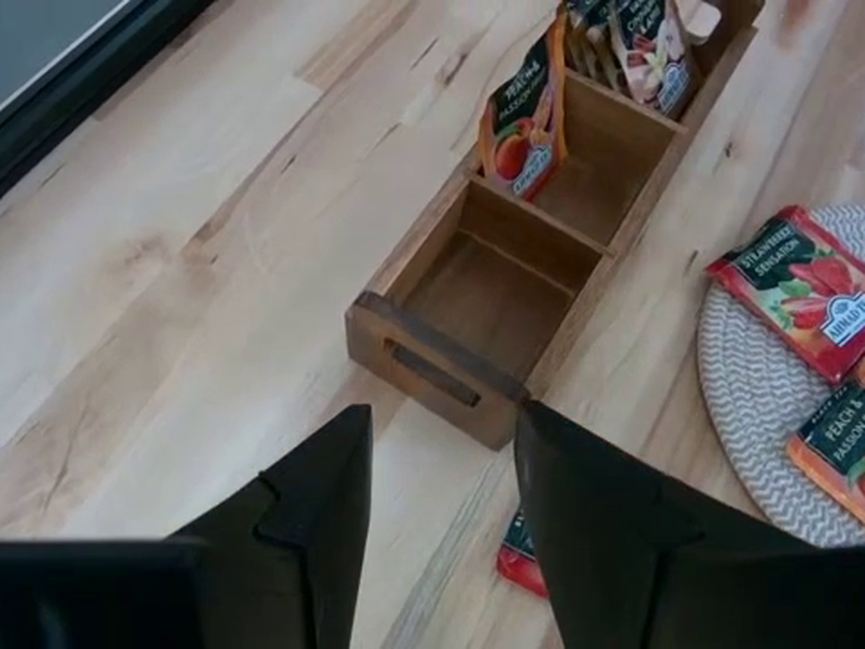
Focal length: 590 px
Q: How far from the tips of my gripper is the upright sachet at x=521, y=134, in cm?
A: Something like 18.6 centimeters.
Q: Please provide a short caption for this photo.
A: A robotic gripper is positioned over a wooden table with a compartmented wooden box and colourful sachets.
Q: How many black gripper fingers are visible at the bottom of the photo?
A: Two
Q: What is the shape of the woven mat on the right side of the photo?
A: Round
